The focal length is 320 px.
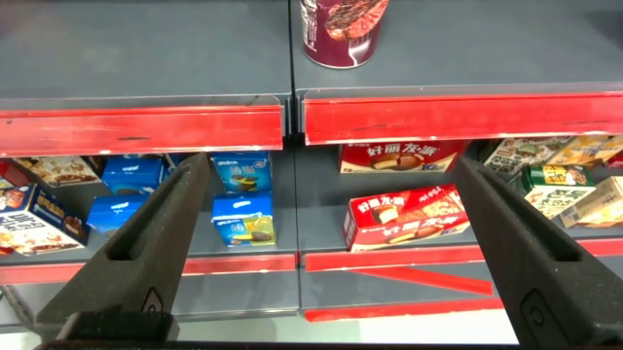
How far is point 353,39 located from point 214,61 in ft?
0.458

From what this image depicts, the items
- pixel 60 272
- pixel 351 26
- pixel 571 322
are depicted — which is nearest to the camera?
pixel 571 322

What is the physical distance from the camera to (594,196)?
0.588 metres

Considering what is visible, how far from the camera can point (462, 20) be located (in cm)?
37.4

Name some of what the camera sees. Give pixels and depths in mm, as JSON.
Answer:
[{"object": "maroon can", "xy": [341, 29], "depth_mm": 297}]

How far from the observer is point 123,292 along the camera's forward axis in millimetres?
68

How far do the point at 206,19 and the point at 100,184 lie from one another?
470mm

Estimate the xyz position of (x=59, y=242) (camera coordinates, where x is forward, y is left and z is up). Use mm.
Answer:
(551, 435, -124)

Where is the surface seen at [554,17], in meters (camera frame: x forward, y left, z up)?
(0.375, -0.299, 0.186)

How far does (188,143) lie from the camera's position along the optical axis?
0.302 m

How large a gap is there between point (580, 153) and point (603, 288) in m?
0.739

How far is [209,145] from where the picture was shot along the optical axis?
302 millimetres

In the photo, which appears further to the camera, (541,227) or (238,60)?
(238,60)

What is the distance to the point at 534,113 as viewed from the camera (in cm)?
31.2

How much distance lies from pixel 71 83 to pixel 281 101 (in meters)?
0.193

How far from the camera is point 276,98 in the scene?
0.302 metres

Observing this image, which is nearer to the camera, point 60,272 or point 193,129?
point 193,129

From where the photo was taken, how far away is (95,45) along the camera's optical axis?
0.316m
